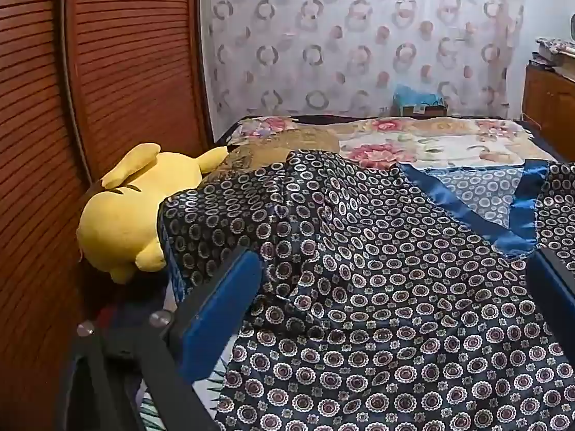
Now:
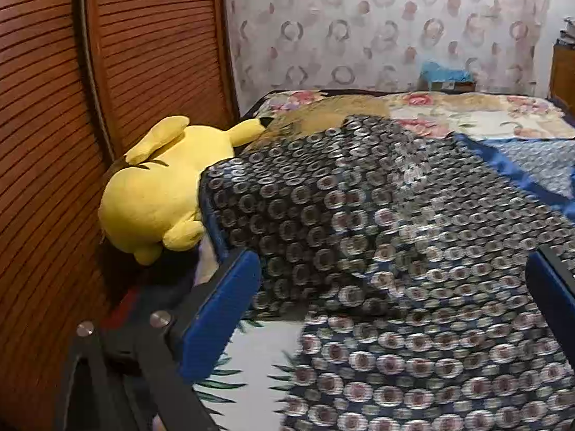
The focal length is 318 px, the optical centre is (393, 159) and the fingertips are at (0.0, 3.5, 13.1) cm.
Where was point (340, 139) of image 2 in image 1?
[281, 173]
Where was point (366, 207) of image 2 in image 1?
[293, 238]
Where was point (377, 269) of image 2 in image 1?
[298, 293]
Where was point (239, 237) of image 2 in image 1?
[188, 261]
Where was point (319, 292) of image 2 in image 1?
[250, 310]
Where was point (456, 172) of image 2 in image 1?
[394, 203]
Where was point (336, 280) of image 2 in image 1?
[262, 300]
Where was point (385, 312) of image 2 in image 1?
[305, 331]
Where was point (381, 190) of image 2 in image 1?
[308, 222]
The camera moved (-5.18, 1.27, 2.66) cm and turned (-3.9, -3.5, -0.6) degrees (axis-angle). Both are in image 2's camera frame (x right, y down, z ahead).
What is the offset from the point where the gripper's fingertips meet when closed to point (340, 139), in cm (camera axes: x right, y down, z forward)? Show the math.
In image 1: (281, 173)
Lens distortion: too large to triangulate
Estimated depth ≈ 33.5 cm
Right of the camera = (x - centre x) * depth / focal length = (340 - 393) * 33.5 / 318 = -5.6 cm
Down from the camera = (y - centre y) * depth / focal length = (139 - 159) * 33.5 / 318 = -2.1 cm
Offset = (right, down, depth) - fingertips = (-5.6, -2.1, 33.5) - (0.0, 3.5, 13.1) = (-5.6, -5.6, 20.4) cm
Would closing now pinch that exact spot? no
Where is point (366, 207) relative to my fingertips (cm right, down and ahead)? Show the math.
In image 1: (293, 238)
Lens distortion: too large to triangulate
Estimated depth ≈ 24.5 cm
Right of the camera = (x - centre x) * depth / focal length = (366 - 393) * 24.5 / 318 = -2.1 cm
Down from the camera = (y - centre y) * depth / focal length = (207 - 159) * 24.5 / 318 = 3.7 cm
Offset = (right, down, depth) - fingertips = (-2.1, 3.7, 24.5) - (0.0, 3.5, 13.1) = (-2.1, 0.2, 11.4) cm
Would closing now pinch that exact spot? no
